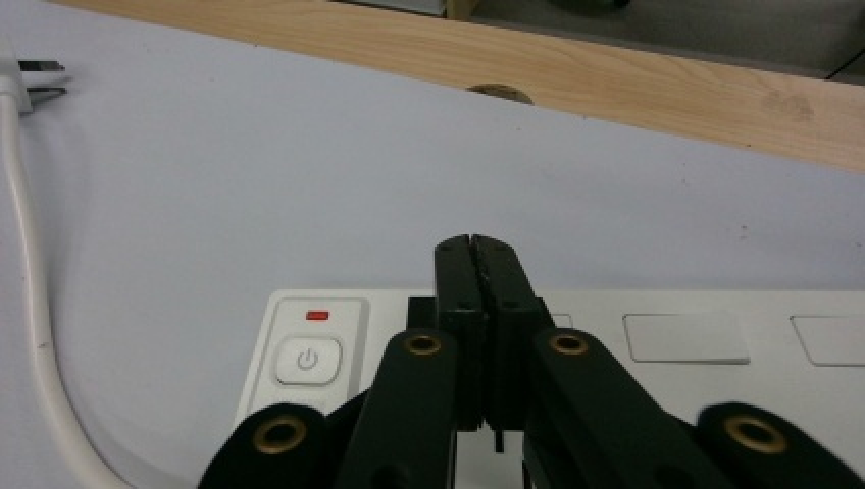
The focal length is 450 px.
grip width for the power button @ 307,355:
1.3 cm
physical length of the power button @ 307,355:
1.8 cm
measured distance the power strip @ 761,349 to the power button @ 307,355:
12.2 cm
